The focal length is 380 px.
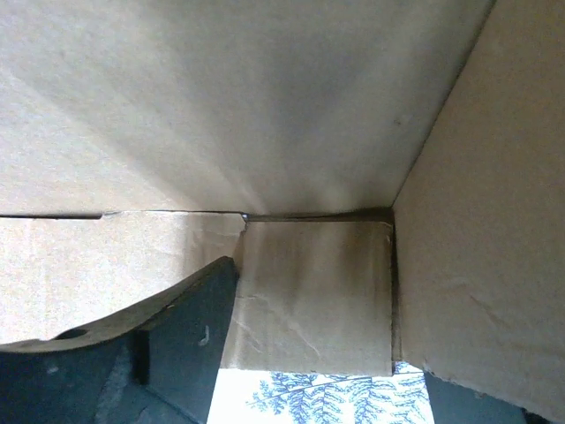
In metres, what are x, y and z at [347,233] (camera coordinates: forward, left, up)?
(0.148, -0.026, -0.009)

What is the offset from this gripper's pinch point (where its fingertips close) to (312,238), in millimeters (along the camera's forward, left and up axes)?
(5, 2, 10)

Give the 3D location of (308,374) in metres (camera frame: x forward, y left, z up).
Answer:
(0.156, -0.011, -0.067)

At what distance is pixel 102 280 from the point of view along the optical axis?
0.170 metres

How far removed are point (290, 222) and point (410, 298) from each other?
0.182 feet

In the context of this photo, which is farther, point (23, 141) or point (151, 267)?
point (151, 267)

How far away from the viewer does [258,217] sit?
0.531 ft

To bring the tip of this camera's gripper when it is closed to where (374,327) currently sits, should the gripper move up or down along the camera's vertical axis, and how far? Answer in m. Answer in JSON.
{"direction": "down", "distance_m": 0.025}

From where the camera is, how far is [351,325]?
149 millimetres

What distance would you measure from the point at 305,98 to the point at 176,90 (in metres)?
0.029

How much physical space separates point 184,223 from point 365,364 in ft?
0.307

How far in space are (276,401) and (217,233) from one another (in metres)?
0.074

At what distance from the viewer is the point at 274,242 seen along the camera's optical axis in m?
0.157

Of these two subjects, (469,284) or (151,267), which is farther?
(151,267)

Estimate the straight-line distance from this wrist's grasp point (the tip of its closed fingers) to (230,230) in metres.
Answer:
0.040

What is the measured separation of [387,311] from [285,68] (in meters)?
0.101

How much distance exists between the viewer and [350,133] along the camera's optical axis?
101 mm

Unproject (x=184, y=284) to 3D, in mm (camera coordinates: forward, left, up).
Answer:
(114, 28, -21)

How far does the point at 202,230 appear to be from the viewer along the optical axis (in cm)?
16.4

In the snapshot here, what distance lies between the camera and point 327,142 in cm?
10.5

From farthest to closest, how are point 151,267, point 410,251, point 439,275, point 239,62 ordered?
point 151,267
point 410,251
point 439,275
point 239,62

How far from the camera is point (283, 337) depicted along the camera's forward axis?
15.6 centimetres

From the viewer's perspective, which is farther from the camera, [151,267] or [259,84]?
[151,267]

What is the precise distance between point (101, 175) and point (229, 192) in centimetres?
4.2

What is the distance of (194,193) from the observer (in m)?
0.144

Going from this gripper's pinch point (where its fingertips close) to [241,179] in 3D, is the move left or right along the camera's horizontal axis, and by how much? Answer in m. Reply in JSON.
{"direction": "left", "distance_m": 0.028}

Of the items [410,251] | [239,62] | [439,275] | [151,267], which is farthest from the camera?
[151,267]
